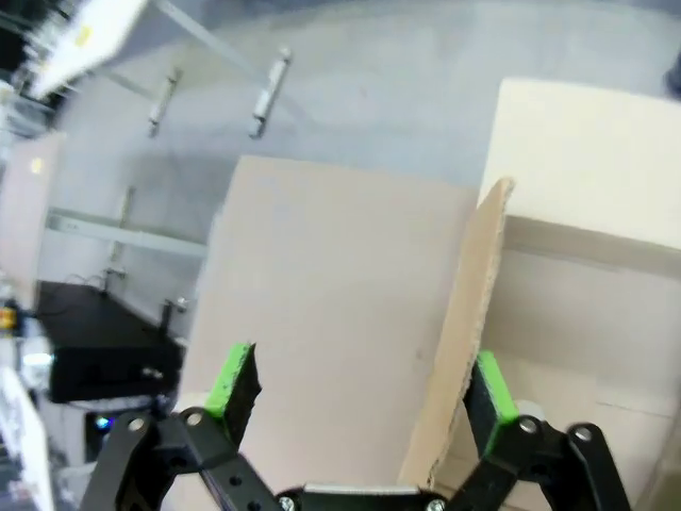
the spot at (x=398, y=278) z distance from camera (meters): 0.380
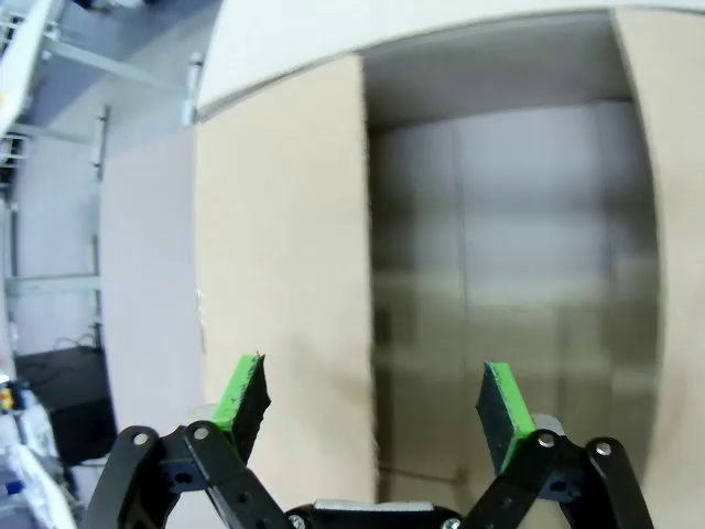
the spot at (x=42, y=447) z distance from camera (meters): 1.043
